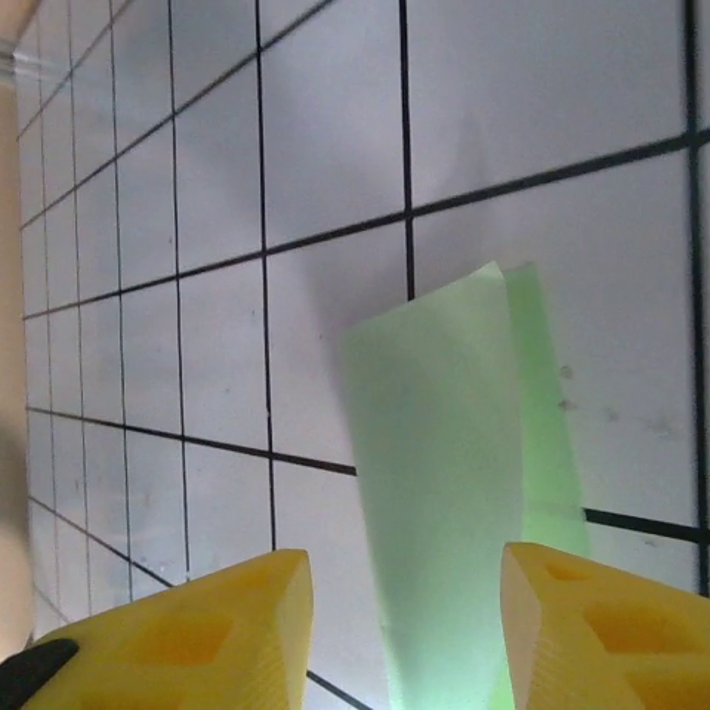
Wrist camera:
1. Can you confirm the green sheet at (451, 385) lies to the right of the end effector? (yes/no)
Yes
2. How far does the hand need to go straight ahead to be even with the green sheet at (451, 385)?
That'd be 0.112 m.
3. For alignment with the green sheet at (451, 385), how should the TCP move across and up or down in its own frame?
The gripper should go 0.019 m to the right and 0.027 m down.
